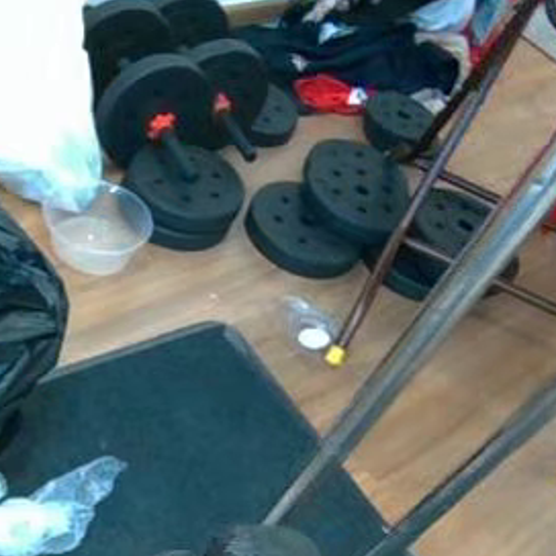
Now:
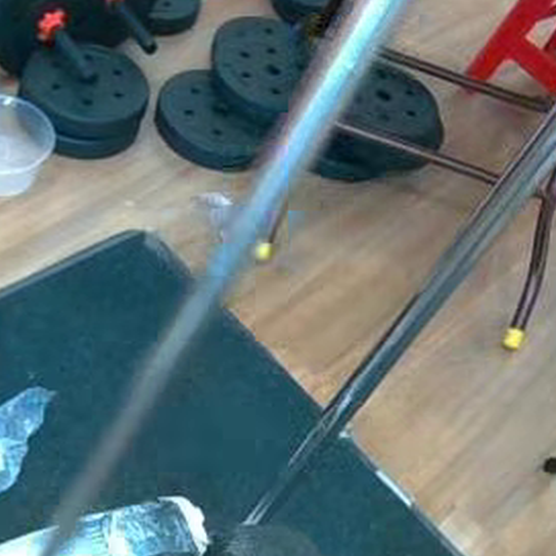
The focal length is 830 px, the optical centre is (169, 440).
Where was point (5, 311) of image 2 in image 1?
[86, 382]
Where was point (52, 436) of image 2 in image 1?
[118, 506]
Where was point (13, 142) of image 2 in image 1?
[112, 226]
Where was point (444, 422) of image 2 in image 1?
[499, 543]
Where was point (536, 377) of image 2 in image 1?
out of view
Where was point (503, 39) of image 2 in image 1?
out of view
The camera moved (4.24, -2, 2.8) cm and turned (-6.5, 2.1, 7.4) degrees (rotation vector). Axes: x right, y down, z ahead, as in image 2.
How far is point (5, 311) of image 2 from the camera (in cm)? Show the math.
Same point in image 1: (86, 382)
Lens distortion: small
With the camera's turn undone = (86, 382) rotated by (6.5, -2.1, -7.4) degrees = (41, 299)
Disparity in x = 41 − 5 = 36 px
Pixels from centre = 41 − 169 = -128 px
Depth = (focal length × move right − pixels from centre × move ahead) ÷ disparity = (830 × 4.24 − (-128) × 2.8) ÷ 36 = (3519.2 − (-358.4)) ÷ 36 = 3877.6 ÷ 36 = 107.7 cm
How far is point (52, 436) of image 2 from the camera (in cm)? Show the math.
Same point in image 1: (118, 506)
Lens distortion: small
With the camera's turn undone = (118, 506) rotated by (6.5, -2.1, -7.4) degrees = (90, 420)
Disparity in x = 90 − 52 = 38 px
Pixels from centre = 90 − 169 = -79 px
Depth = (focal length × move right − pixels from centre × move ahead) ÷ disparity = (830 × 4.24 − (-79) × 2.8) ÷ 38 = (3519.2 − (-221.2)) ÷ 38 = 3740.4 ÷ 38 = 98.4 cm
